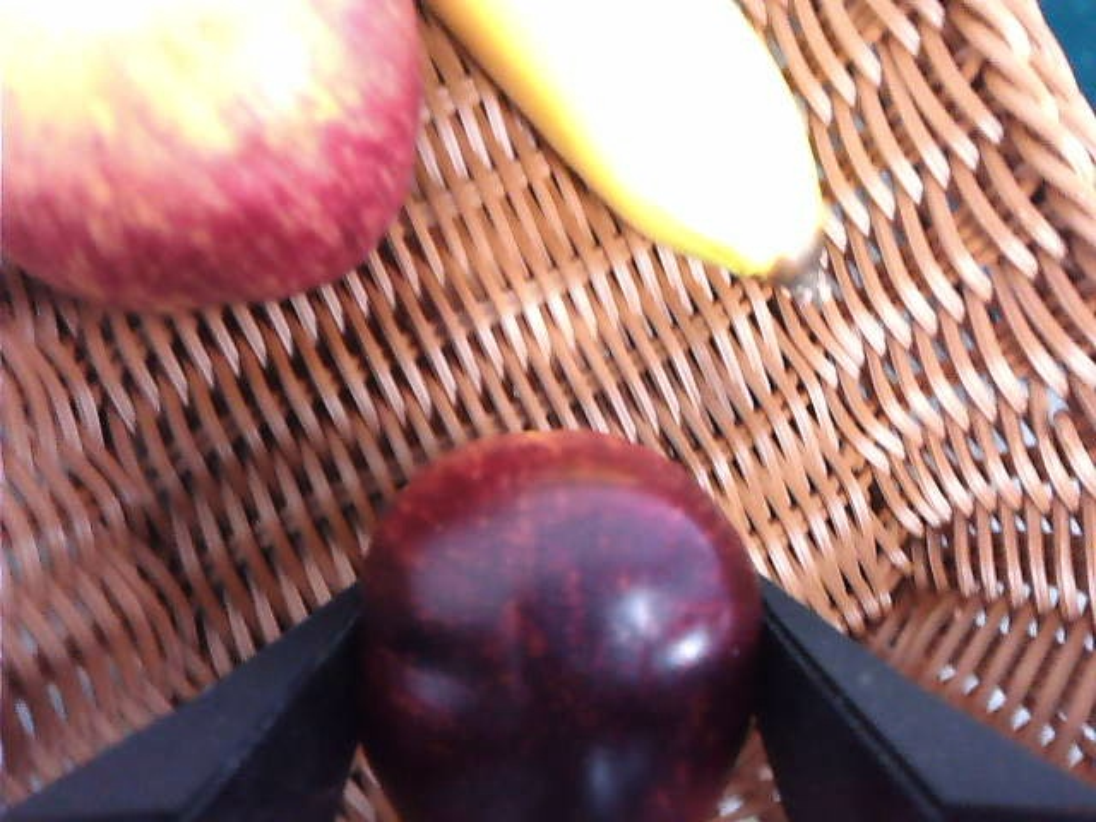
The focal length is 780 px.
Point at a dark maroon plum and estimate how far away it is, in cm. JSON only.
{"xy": [560, 624], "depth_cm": 8.8}
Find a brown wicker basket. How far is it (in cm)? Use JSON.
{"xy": [893, 432], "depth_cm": 15.5}
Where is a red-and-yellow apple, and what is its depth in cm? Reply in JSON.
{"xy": [208, 149], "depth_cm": 9.0}
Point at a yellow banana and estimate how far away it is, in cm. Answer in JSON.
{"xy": [663, 101], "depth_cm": 12.4}
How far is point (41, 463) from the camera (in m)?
0.128
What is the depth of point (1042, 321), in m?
0.125
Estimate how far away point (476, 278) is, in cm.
15.7
